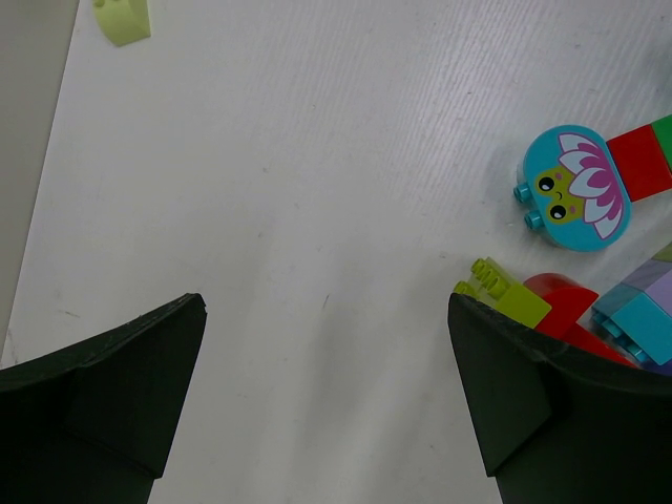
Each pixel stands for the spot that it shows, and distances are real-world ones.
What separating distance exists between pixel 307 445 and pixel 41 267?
0.27 m

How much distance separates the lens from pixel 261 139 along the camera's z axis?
280 millimetres

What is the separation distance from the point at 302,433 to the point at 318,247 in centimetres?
13.1

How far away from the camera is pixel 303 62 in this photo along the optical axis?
26.7cm

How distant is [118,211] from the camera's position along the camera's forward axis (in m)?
0.32

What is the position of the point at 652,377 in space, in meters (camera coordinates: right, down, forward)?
(0.056, 0.021, 0.072)

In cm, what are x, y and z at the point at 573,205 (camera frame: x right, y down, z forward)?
(11.5, -2.6, 19.9)

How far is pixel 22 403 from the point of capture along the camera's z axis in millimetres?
67

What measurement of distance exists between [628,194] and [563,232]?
0.108 ft

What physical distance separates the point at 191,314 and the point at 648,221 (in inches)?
9.10

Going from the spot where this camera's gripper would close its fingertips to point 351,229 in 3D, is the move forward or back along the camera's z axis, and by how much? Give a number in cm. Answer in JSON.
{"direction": "forward", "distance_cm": 11.6}

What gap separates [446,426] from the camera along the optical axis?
0.840ft

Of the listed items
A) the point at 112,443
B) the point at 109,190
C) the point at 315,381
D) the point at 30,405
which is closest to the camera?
the point at 30,405

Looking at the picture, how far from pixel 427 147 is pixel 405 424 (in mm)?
175

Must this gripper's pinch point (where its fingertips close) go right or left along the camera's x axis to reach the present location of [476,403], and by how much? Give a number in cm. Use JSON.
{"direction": "right", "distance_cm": 4.7}

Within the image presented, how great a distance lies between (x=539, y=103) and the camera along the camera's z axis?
0.23 m

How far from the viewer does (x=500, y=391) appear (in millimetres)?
103

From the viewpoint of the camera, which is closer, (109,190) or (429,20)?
(429,20)

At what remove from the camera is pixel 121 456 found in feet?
0.31

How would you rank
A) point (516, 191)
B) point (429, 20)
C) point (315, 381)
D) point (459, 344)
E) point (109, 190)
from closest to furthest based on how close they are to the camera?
1. point (459, 344)
2. point (516, 191)
3. point (429, 20)
4. point (315, 381)
5. point (109, 190)

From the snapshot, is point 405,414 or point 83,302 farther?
point 83,302

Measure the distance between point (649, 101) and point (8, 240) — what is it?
461 mm

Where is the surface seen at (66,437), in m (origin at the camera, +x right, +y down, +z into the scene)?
(-0.051, 0.034, 0.077)

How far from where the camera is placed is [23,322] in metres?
0.36

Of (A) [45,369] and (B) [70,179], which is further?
(B) [70,179]

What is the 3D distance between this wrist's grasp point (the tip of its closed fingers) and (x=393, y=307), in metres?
0.12

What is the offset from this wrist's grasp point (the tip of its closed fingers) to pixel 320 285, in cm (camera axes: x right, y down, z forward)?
(-0.6, 0.2, 12.5)
